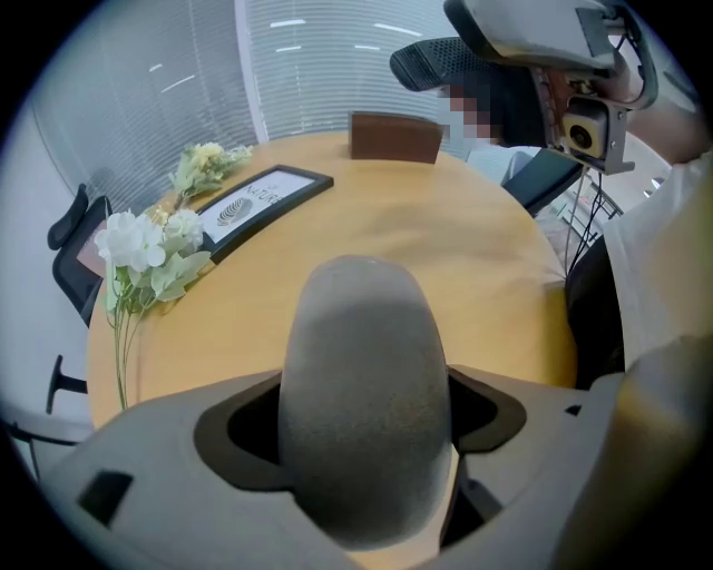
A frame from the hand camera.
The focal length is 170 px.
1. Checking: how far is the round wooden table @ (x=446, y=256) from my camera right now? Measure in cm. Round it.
roughly 17 cm
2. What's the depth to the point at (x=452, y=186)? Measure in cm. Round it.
roughly 27 cm
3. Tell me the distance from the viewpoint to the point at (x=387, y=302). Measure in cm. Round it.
roughly 9 cm
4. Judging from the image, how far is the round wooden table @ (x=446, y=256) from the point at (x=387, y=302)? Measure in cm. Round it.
roughly 12 cm
